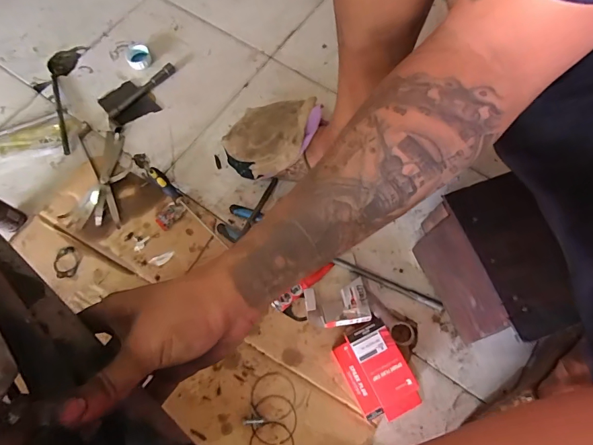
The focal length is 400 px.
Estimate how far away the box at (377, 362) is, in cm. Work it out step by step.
Edge pixels: (353, 329), (400, 415)
Physical span parallel to the image plane ≈ 12.6 cm
Span in the image = √((400 - 353)² + (415 - 329)²) = 98 px
Depth = focal length × physical span / span in the image = 400 × 12.6 / 98 = 51.4 cm
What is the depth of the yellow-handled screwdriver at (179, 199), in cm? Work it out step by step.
Edge pixels: (149, 167), (226, 248)
Physical span parallel to the image plane ≈ 17.0 cm
Span in the image = √((226 - 149)² + (248 - 167)²) = 112 px
Depth = focal length × physical span / span in the image = 400 × 17.0 / 112 = 60.7 cm
